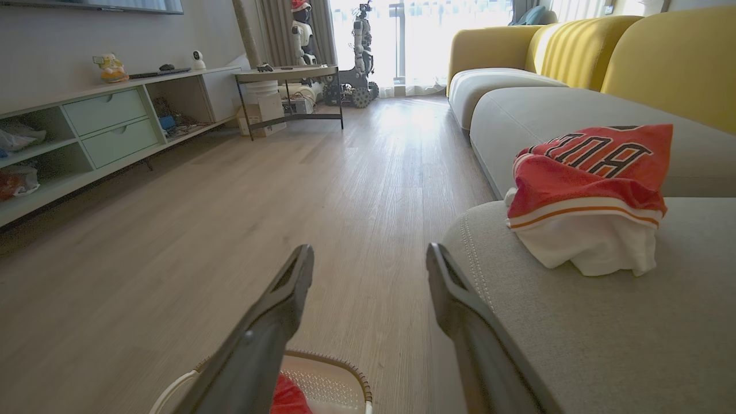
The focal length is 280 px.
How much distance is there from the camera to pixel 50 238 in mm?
1195

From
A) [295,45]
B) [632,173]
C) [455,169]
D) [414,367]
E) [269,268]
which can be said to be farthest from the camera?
[295,45]

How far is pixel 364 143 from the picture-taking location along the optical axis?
6.682ft

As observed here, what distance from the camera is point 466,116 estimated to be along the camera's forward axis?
173.7 centimetres

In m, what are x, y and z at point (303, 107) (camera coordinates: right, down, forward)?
(-0.622, -0.988, 2.844)

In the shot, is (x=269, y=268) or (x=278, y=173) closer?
(x=269, y=268)

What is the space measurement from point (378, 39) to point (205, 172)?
2.870 m

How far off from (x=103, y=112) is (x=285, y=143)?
1.058 metres

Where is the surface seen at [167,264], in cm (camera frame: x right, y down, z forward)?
(-68.0, 19.9, 97.1)

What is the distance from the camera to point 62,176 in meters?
1.287

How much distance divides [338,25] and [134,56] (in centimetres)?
235.2

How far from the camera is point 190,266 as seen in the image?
955 millimetres

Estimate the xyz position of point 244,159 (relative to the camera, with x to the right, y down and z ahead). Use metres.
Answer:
(-0.815, -0.313, 1.905)

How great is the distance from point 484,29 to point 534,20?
2.327 feet

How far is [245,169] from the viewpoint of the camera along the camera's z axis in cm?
174.1

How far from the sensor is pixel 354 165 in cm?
166.9

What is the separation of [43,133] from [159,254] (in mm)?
846

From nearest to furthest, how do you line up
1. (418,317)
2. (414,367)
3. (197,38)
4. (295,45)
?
(414,367)
(418,317)
(197,38)
(295,45)

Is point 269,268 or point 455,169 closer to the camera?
point 269,268

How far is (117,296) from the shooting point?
85.2cm

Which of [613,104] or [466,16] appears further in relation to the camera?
[466,16]

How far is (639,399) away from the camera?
0.205 metres

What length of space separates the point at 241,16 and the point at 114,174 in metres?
1.758
